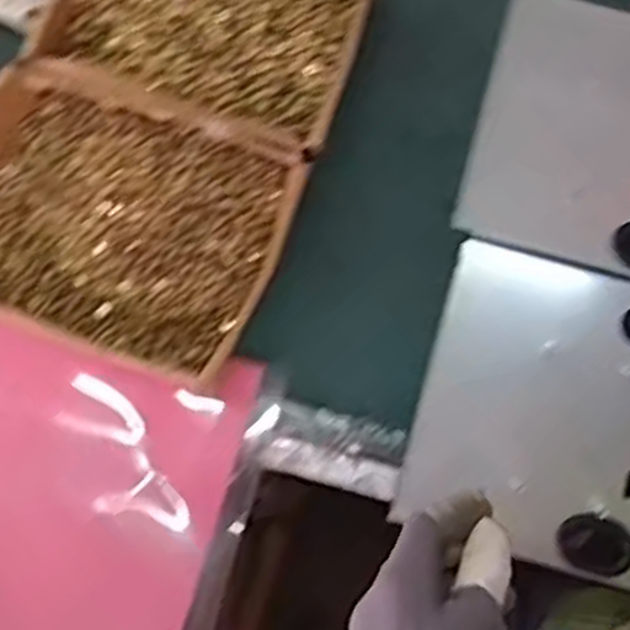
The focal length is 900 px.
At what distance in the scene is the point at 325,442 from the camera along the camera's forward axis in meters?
0.636

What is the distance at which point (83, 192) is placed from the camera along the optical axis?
645mm

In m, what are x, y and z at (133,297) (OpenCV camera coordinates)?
(-0.120, -0.013, 0.620)

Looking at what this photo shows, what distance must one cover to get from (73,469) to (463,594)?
37.3 cm

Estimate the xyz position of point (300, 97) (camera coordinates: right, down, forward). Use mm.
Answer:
(-9, -157, 644)

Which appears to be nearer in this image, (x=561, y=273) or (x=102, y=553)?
(x=561, y=273)

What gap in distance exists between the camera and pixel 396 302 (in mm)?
650

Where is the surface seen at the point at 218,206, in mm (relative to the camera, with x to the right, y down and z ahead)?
(-67, -78, 645)

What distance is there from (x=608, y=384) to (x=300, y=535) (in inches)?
34.13

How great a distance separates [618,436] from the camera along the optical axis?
0.538 m

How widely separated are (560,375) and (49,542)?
0.379 metres

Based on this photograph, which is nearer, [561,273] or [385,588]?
[385,588]

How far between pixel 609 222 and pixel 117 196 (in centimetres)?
33.7

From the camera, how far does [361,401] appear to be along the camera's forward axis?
0.637 meters

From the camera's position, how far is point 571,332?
21.36 inches

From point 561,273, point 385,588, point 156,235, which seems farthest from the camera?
point 156,235

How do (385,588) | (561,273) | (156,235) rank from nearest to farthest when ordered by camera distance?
(385,588)
(561,273)
(156,235)

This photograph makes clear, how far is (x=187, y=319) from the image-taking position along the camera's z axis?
0.626m

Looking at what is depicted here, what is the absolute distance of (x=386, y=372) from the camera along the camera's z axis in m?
0.640

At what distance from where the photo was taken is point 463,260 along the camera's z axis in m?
0.543

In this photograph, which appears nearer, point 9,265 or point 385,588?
point 385,588

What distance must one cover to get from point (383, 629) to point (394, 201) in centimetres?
34.6

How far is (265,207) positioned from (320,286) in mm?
69
